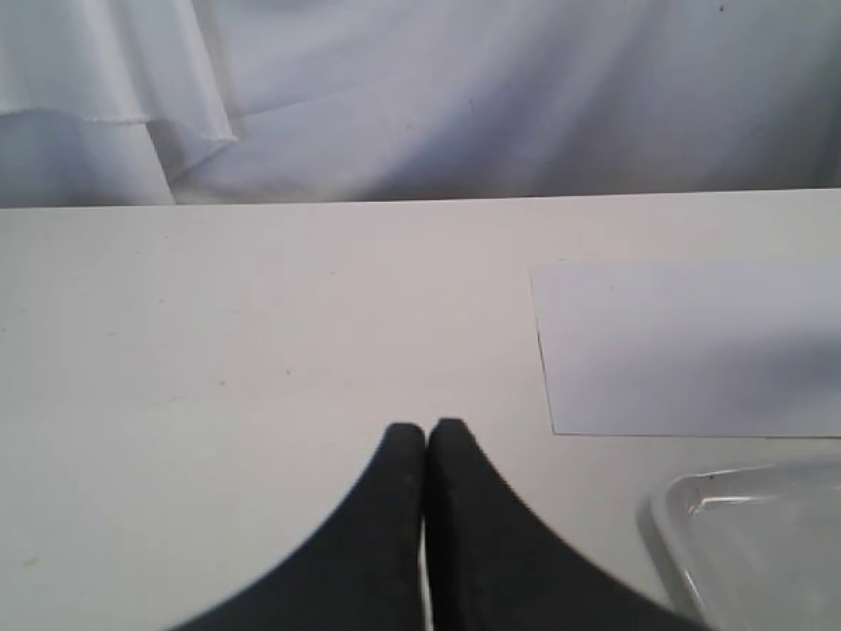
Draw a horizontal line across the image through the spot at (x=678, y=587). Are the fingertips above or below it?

Above

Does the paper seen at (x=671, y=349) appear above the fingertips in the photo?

Yes

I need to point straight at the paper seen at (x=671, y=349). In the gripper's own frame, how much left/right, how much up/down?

Right by 17.3 cm, down by 12.6 cm

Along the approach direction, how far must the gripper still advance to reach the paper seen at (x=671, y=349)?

35.1 cm

